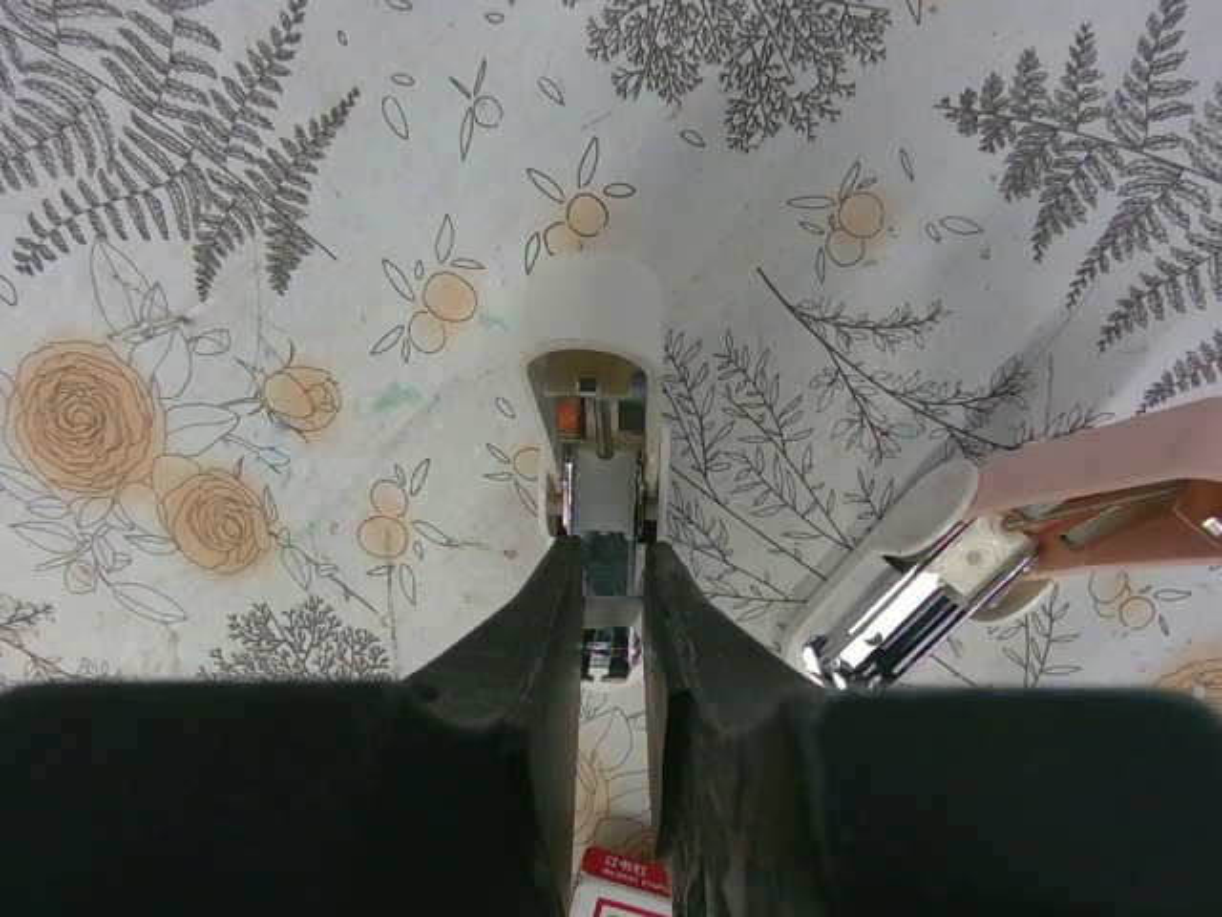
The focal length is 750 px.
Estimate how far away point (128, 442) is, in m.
0.185
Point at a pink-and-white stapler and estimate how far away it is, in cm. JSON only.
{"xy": [1100, 470], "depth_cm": 12.2}
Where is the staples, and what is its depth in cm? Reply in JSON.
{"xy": [606, 579], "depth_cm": 15.9}
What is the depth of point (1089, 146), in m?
0.160
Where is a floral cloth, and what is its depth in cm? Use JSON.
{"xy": [230, 230], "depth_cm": 17.4}
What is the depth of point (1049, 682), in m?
0.182
